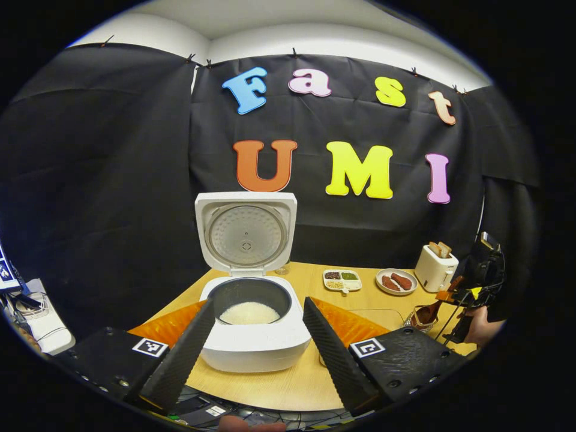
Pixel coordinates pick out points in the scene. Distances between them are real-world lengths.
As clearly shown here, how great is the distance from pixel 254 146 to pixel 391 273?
88.8cm

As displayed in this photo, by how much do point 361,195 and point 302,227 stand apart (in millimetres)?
326

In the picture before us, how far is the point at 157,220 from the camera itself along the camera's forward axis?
71.9 centimetres

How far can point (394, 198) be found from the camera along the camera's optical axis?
2.639ft

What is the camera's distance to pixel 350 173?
0.822 meters

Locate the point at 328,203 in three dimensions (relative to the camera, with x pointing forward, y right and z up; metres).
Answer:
(0.861, 0.186, 0.067)

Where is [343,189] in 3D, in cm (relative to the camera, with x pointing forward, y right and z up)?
(84.3, 25.5, 13.7)

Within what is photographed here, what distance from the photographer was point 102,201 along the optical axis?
18.69 inches

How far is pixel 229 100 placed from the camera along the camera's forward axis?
0.804 meters

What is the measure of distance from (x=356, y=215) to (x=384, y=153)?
0.365 meters

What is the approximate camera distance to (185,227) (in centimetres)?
86.2

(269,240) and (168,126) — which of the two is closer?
(269,240)

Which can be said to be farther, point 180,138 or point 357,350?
point 180,138

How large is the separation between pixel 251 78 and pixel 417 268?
1336 millimetres

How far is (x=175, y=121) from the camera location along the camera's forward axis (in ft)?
2.366

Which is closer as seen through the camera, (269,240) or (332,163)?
(269,240)

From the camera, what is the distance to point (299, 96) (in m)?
0.774
